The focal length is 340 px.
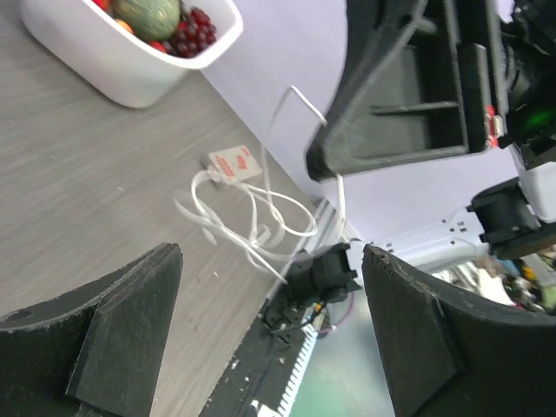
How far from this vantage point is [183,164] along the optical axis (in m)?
0.60

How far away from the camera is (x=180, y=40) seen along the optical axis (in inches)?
24.78

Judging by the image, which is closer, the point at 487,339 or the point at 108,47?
the point at 487,339

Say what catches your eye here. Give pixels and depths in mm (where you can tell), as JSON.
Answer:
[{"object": "white cable", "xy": [258, 236]}, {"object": "basket", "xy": [113, 74], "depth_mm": 506}, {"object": "small tag", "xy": [233, 162], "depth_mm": 659}, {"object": "tub", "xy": [131, 74], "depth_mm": 501}]

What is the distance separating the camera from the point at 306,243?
29.27 inches

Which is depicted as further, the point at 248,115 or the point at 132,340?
the point at 248,115

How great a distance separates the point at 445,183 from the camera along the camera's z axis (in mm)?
754

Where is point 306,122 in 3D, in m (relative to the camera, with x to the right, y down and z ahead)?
(0.063, -0.205, 0.792)

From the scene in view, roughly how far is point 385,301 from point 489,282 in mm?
1501

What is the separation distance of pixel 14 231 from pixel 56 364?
407 millimetres

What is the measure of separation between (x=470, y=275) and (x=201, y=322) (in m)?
1.23

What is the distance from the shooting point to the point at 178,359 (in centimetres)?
44.2

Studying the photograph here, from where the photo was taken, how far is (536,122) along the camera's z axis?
0.24 metres

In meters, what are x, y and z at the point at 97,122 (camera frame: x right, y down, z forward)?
(-0.280, -0.136, 0.522)

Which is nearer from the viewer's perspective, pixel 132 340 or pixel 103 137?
pixel 132 340

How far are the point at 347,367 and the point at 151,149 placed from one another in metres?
0.54

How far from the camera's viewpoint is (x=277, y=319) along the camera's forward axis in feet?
1.90

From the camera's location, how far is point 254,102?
814mm
